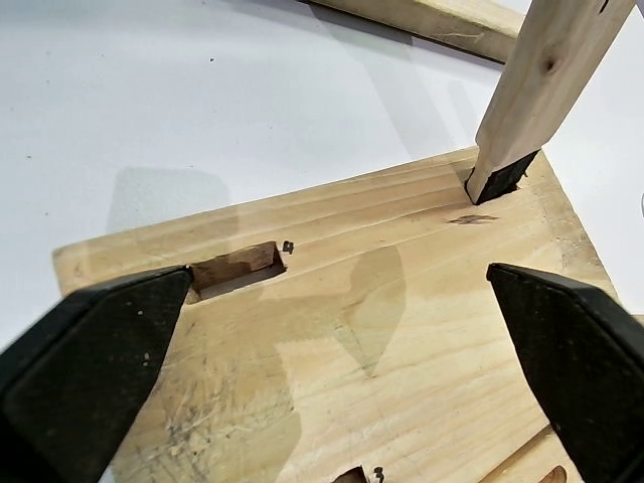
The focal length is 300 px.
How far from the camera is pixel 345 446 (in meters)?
0.110

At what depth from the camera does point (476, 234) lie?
0.153m

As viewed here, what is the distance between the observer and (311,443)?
0.107m

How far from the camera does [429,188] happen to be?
0.155m

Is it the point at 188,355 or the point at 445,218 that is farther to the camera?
the point at 445,218

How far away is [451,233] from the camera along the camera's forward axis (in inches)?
5.88

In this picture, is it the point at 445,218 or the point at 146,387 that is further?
the point at 445,218

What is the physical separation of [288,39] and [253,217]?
0.472ft

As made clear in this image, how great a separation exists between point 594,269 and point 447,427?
120 mm

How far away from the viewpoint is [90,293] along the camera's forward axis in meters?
0.070

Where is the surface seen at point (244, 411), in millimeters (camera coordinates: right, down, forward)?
(-31, 53, 104)

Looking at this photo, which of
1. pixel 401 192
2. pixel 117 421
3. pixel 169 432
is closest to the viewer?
pixel 117 421

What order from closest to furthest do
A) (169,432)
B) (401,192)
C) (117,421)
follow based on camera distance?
1. (117,421)
2. (169,432)
3. (401,192)

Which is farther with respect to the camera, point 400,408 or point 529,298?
point 400,408

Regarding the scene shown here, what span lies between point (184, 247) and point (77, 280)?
35 millimetres

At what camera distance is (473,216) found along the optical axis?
15.6 cm

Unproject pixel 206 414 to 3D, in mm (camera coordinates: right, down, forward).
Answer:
(-42, 52, 101)

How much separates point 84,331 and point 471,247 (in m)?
0.148

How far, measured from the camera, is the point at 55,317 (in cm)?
6.3

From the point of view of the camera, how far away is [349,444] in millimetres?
110

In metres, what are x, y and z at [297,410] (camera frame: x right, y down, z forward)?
(-0.013, 0.055, 0.109)

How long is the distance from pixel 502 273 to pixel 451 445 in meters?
0.074

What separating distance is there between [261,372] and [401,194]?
10.2 centimetres
